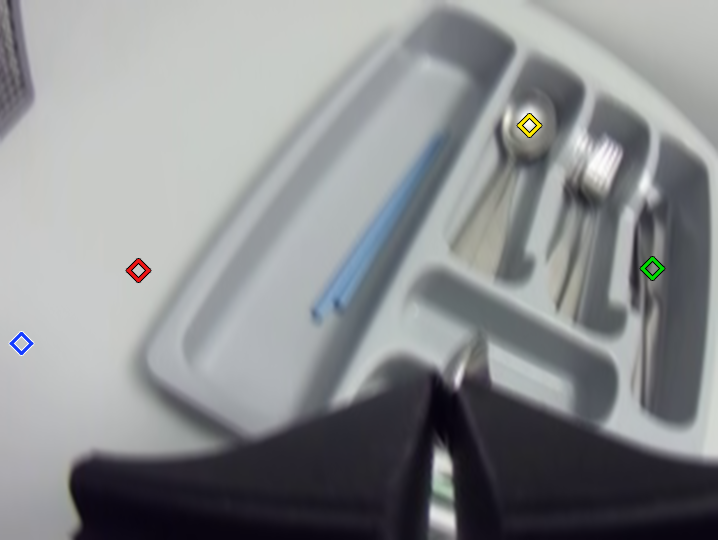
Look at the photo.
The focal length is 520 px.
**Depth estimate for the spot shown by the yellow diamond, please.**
0.382 meters

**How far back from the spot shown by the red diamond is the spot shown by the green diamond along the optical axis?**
0.085 meters

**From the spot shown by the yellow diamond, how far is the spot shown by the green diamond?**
0.149 meters

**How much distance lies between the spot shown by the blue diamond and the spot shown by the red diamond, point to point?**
0.079 meters

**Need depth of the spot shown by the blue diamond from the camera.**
0.232 meters

